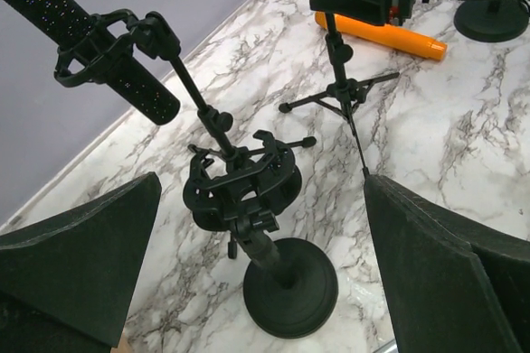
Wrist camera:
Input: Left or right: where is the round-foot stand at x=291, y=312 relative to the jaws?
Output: Right.
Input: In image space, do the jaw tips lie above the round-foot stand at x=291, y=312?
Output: Yes.
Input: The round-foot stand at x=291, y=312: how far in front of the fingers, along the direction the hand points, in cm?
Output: Roughly 2.1 cm.
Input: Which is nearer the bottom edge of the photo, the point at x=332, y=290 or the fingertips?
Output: The point at x=332, y=290.
